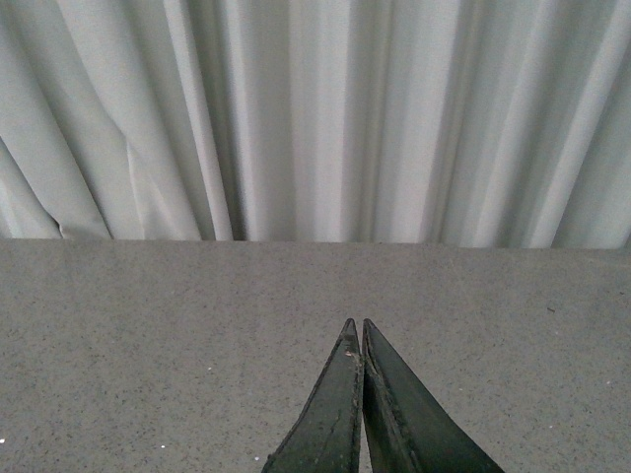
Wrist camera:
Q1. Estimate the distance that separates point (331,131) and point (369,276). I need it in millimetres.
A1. 223

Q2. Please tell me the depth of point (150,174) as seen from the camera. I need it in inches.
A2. 23.9

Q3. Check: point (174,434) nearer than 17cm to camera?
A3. no

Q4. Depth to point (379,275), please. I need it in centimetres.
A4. 57.9

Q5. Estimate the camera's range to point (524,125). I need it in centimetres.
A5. 55.7

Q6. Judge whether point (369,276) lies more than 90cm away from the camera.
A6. no

